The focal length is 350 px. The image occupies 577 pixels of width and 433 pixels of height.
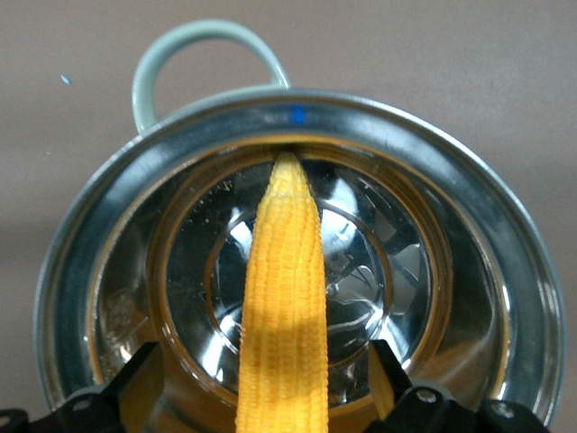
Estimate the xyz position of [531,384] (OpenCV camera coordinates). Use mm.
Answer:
(107, 74, 154)

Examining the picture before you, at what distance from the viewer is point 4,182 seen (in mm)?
279

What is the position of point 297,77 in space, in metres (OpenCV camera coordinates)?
(0.005, -0.104, 0.257)

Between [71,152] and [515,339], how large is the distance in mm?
316

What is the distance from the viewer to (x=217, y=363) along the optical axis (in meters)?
0.233

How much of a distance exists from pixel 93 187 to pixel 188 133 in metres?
0.044

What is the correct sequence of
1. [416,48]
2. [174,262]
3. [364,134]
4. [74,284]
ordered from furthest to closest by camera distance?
[416,48]
[174,262]
[74,284]
[364,134]

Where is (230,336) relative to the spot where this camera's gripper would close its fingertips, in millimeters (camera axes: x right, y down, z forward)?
(-31, 22, 76)

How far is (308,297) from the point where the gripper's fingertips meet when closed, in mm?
29

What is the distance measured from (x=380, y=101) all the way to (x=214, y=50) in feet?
0.424

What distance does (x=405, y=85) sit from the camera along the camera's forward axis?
0.253m

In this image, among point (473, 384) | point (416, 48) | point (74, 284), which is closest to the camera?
point (74, 284)

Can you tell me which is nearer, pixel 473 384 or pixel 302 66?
pixel 473 384

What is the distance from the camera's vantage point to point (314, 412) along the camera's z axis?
16.8 centimetres

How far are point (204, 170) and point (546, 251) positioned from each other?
161 mm

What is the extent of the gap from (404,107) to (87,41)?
0.795 feet

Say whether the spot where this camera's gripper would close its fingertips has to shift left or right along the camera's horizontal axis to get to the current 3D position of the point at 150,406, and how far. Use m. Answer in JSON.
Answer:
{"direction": "left", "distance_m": 0.044}

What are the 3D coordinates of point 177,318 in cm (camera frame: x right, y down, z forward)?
(-7.5, 6.7, 22.9)

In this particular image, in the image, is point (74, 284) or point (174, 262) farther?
point (174, 262)

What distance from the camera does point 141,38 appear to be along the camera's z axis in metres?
0.258

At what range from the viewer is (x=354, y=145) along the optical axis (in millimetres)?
140

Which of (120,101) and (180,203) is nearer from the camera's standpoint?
(180,203)

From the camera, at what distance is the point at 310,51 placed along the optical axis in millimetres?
253

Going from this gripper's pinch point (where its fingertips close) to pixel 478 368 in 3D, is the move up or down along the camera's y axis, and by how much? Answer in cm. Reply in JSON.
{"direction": "down", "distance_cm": 1.9}

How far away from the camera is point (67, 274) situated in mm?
154

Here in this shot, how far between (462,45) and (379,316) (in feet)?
0.661

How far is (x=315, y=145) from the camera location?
0.589ft
